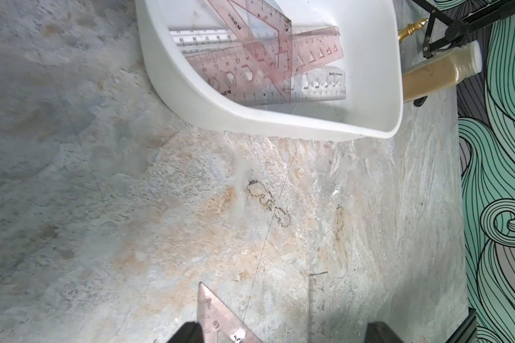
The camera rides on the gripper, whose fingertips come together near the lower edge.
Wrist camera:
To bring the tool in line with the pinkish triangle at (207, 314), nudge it left.
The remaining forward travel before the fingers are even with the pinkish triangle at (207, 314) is 0.056 meters.
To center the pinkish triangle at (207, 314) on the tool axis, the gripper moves 0.056 meters to the left and 0.059 meters down.
